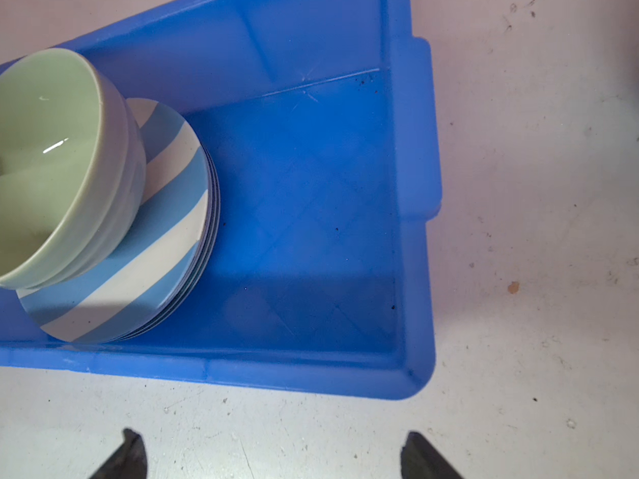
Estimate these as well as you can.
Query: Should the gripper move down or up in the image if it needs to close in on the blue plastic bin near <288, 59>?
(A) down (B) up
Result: (B) up
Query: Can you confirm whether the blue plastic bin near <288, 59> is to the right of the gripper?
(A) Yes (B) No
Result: (A) Yes
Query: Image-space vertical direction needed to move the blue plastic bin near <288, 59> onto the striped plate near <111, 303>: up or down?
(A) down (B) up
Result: (A) down
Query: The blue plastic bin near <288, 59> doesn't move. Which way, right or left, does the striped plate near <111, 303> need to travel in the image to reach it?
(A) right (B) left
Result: (A) right
